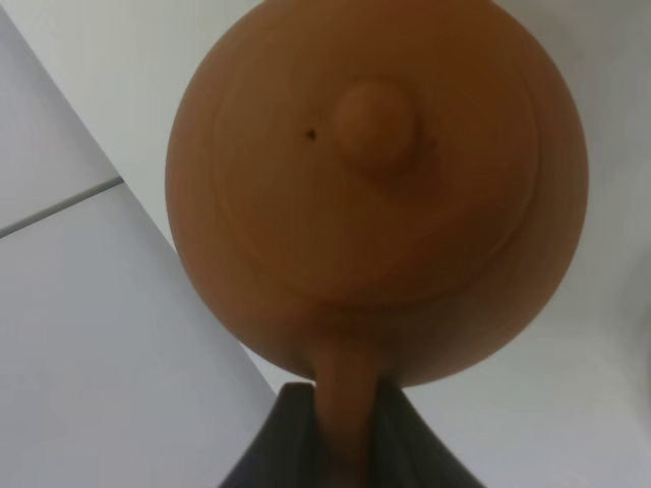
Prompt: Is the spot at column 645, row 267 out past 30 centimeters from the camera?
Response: no

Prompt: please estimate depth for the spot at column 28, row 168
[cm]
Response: approx. 32.0 centimeters

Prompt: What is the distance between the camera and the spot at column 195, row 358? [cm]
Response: approx. 31.3 centimeters

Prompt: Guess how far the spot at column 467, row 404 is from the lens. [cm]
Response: approx. 21.6 centimeters

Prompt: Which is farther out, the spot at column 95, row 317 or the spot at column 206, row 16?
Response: the spot at column 95, row 317

